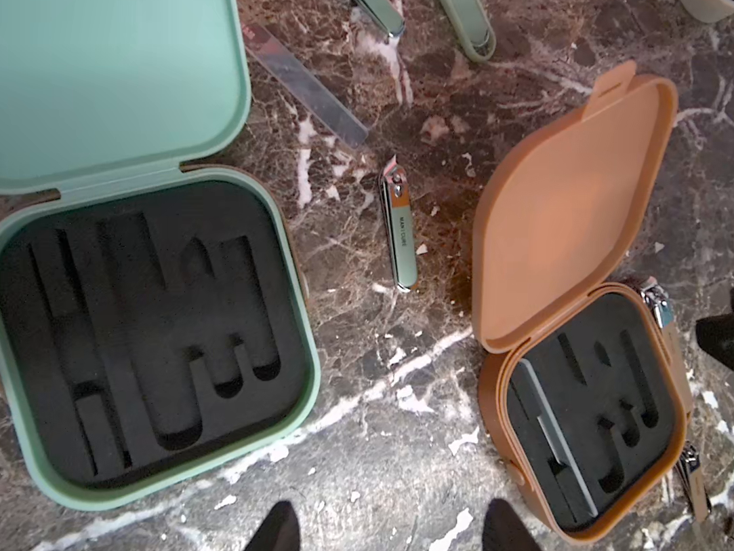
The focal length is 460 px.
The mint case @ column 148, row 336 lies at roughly 18.5cm from the camera.
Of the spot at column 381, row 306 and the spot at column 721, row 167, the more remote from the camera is the spot at column 721, row 167.
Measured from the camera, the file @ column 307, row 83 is 21.4cm away.
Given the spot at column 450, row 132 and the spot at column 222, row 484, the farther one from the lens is the spot at column 450, row 132.
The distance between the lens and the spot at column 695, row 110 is 28.9cm.
